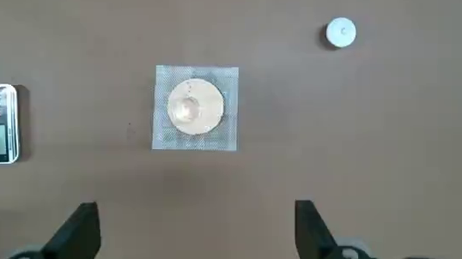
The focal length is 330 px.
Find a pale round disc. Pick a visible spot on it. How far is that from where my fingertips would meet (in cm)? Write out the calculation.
Where the fingertips would meet: pixel (200, 203), depth ≈ 15.6 cm
Pale round disc: pixel (195, 102), depth ≈ 49.0 cm
Forward = object depth − fingertip depth = 49.0 − 15.6 = 33.4 cm
Right of the fingertips ≈ -2.5 cm
Down from the fingertips ≈ -3.2 cm
Total distance = √(forward² + right² + down²) = √(33.4² + (-2.5)² + (-3.2)²) = 33.6 cm
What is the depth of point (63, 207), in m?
0.625
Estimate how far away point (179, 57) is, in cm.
62.3
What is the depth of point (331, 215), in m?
0.605
